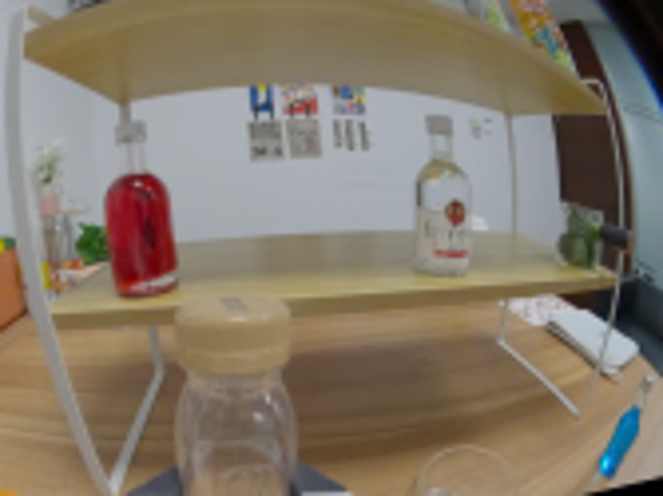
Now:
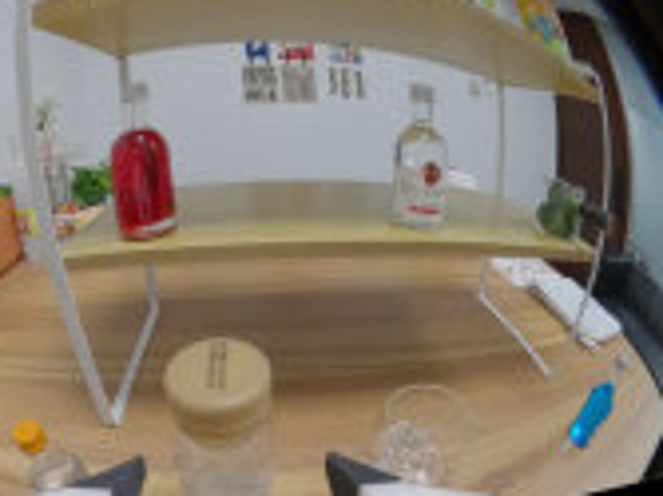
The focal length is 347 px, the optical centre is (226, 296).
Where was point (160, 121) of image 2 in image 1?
[168, 179]
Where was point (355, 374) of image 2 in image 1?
[376, 438]
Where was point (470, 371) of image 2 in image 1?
[496, 421]
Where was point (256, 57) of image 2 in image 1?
[260, 112]
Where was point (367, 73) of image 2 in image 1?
[370, 123]
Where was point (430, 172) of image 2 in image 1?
[454, 211]
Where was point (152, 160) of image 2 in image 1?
[150, 208]
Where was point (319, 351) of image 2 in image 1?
[337, 414]
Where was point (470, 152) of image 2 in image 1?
[475, 196]
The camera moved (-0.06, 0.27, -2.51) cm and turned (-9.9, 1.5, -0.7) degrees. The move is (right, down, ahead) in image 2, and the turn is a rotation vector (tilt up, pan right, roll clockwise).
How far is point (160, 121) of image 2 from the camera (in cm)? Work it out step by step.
Same point in image 1: (168, 179)
Lens distortion: too large to triangulate
Estimated depth ~ 179.4 cm
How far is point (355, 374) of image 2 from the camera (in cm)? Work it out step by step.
Same point in image 1: (376, 438)
Lens distortion: too large to triangulate
Estimated depth ~ 31.7 cm
